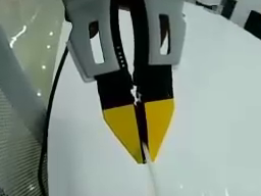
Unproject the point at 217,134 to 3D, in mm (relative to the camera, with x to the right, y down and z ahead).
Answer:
(150, 62, 348)

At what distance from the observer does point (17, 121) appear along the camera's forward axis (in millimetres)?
258

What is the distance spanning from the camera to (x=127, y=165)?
263mm

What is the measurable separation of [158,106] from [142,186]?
129 millimetres

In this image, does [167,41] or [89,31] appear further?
[167,41]

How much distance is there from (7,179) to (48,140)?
86 millimetres

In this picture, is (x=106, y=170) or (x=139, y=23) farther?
(x=106, y=170)

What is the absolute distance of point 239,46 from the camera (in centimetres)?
90.5

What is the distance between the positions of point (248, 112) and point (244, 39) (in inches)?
33.37

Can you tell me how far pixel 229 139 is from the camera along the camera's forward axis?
342 millimetres

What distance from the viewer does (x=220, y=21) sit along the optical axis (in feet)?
4.493

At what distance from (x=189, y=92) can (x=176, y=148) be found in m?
0.174

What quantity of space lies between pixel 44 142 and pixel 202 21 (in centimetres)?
111.3

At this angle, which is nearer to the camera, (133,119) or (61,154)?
(133,119)

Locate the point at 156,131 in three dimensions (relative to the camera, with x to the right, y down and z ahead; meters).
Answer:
(0.020, 0.025, 0.162)

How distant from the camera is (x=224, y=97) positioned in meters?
0.459

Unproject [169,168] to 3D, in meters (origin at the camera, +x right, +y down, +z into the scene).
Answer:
(0.051, 0.093, 0.272)

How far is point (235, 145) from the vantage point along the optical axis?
1.089 feet

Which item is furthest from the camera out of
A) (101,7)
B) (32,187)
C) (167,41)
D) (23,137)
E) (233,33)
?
(233,33)

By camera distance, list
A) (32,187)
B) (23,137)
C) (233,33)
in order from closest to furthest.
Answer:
(32,187)
(23,137)
(233,33)

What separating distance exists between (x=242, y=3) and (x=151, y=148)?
130.26 inches

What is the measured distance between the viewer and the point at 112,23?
0.493ft

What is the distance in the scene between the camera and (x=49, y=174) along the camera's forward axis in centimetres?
23.0
